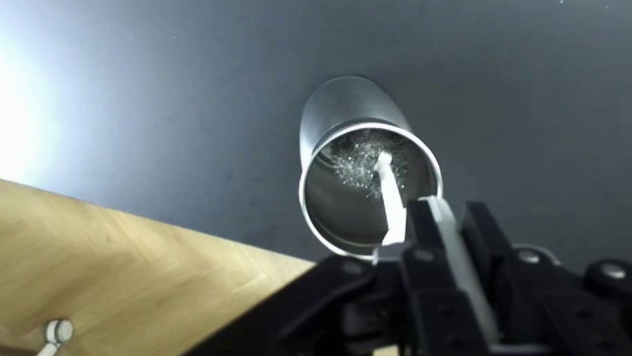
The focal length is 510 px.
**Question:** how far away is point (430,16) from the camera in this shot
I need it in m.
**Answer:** About 0.482 m from the camera.

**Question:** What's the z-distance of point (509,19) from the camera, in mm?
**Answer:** Looks like 479 mm.

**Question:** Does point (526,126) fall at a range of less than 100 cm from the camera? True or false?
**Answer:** true

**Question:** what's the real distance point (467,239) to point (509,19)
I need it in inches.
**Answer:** 15.4 in

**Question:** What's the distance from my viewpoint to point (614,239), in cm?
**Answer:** It's 55.4 cm away.

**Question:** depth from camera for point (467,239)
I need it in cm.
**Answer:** It's about 15.6 cm away.

